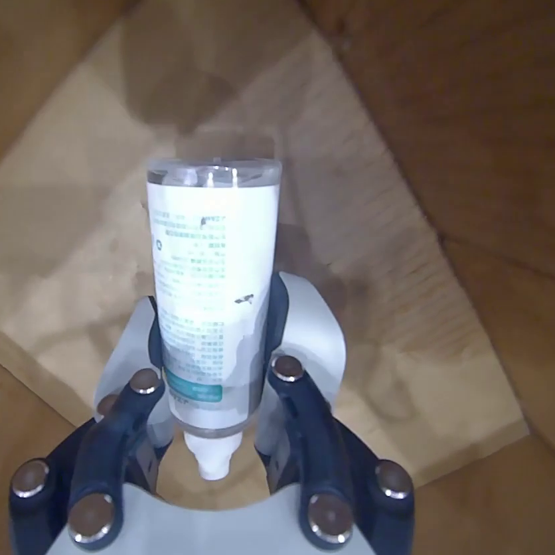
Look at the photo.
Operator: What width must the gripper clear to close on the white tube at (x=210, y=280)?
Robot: About 1.4 in.
